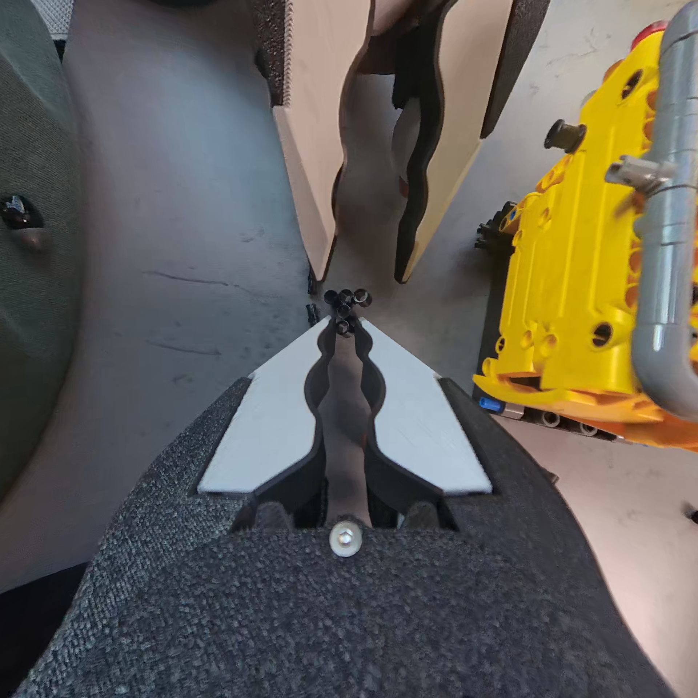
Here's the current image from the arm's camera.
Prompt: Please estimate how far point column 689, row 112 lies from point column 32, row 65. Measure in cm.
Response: 24.7 cm

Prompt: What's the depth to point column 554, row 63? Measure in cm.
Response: 18.0 cm

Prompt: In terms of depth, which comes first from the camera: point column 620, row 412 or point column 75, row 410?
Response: point column 620, row 412

